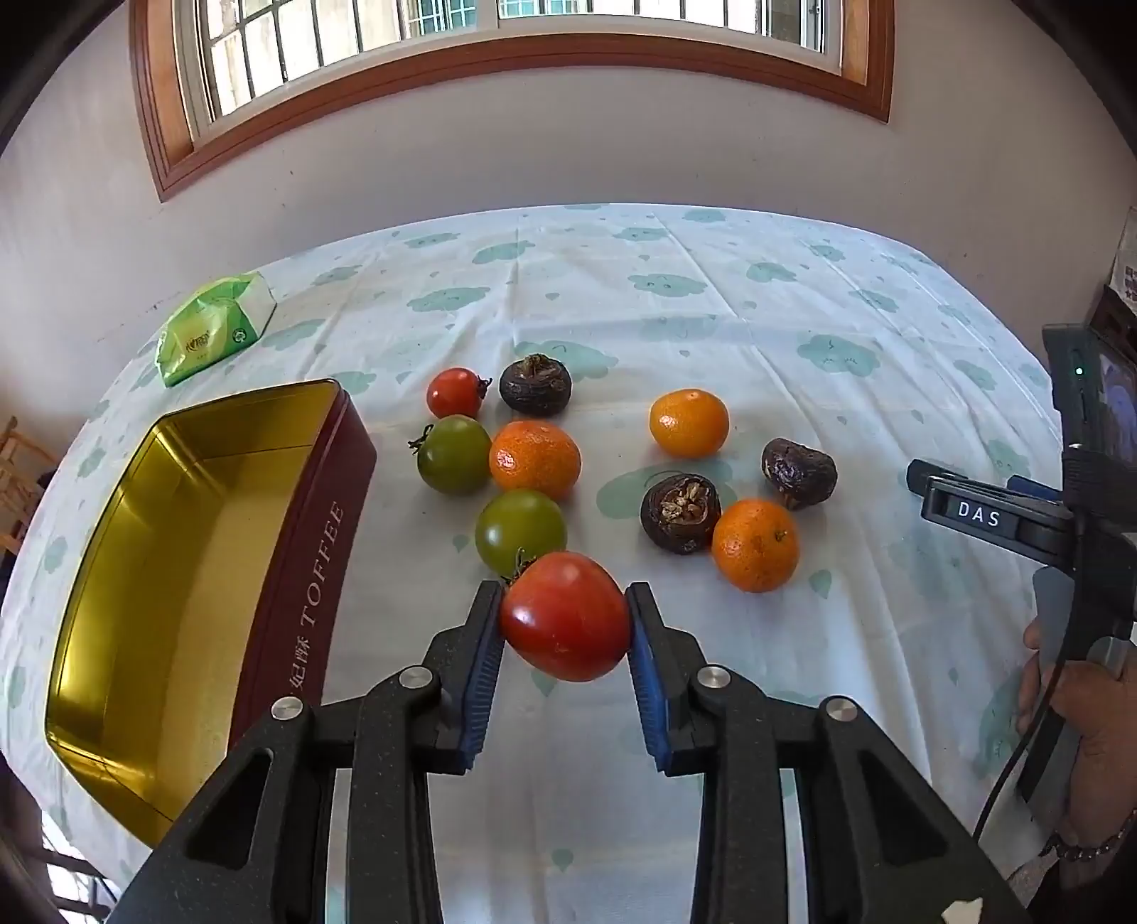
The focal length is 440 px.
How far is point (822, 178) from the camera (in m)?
0.579
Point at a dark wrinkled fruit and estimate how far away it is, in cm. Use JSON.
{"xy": [803, 473], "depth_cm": 18.4}
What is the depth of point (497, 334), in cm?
29.8
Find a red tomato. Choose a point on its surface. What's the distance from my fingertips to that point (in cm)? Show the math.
Where the fingertips would meet: pixel (564, 596), depth ≈ 13.1 cm
Red tomato: pixel (566, 620), depth ≈ 9.6 cm
Forward = object depth - fingertip depth = 9.6 - 13.1 = -3.5 cm
Right of the fingertips ≈ 0.1 cm
Down from the fingertips ≈ -0.3 cm
Straight-line distance = √(forward² + right² + down²) = √((-3.5)² + 0.1² + (-0.3)²) = 3.5 cm
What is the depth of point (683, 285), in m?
0.338
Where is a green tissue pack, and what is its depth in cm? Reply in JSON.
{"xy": [222, 319], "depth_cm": 29.3}
